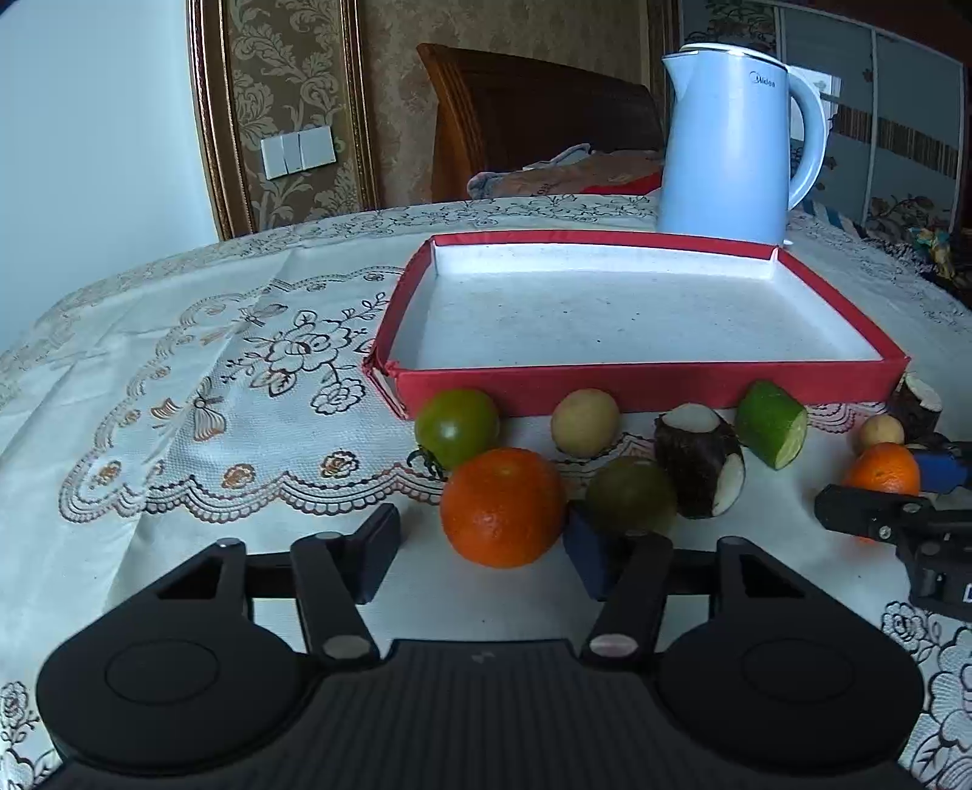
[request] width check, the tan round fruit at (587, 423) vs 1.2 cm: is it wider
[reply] yes
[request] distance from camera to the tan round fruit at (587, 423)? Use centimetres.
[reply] 17.9 cm
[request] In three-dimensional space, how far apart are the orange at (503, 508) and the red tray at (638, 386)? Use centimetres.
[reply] 9.7 cm
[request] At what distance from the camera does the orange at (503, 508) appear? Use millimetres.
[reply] 136 mm
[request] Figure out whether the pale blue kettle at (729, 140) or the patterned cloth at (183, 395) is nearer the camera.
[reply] the patterned cloth
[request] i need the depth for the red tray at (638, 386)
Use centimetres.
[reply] 19.7 cm
